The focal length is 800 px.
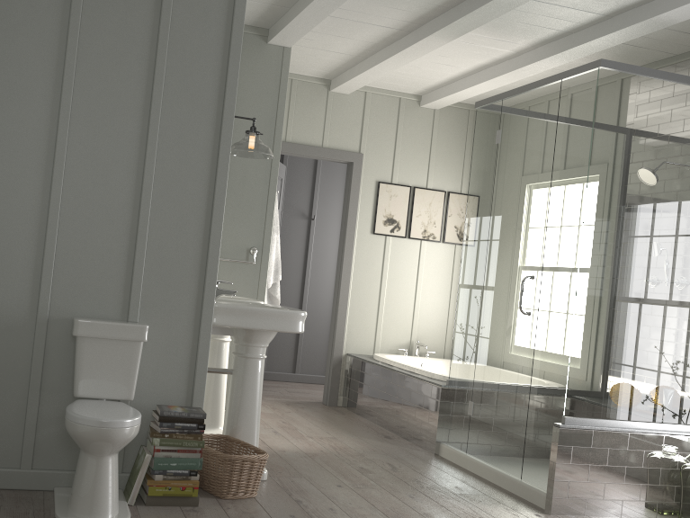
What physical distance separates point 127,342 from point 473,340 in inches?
97.5

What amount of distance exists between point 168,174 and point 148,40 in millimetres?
617

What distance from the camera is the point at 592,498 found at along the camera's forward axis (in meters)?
4.29

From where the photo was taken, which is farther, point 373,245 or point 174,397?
point 373,245

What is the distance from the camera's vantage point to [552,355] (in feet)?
14.5

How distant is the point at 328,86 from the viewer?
22.5ft

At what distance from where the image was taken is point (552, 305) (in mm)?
4462

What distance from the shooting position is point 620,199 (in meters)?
4.38

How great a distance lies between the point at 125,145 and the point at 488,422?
2.75 metres

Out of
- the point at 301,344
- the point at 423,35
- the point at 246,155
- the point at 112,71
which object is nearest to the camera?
the point at 112,71

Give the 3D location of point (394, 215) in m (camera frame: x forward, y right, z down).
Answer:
(7.07, 0.43, -0.38)

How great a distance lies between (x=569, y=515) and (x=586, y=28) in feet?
9.47

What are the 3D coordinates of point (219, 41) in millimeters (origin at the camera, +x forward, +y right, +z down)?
(3681, -582, -1016)

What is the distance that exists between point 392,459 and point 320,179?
3846 millimetres

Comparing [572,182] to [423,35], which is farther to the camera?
[423,35]

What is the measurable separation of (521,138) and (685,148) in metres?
0.87

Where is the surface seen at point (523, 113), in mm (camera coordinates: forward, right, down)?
(4931, 1055, -869)

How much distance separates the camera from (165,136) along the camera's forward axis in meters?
3.59

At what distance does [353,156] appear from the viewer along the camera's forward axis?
6909 millimetres

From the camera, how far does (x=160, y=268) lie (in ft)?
11.8

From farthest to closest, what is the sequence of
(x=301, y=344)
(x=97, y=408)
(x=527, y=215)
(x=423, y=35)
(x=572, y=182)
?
(x=301, y=344) > (x=423, y=35) > (x=527, y=215) > (x=572, y=182) > (x=97, y=408)

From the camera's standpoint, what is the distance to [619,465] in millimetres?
4345

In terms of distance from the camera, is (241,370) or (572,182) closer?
(241,370)
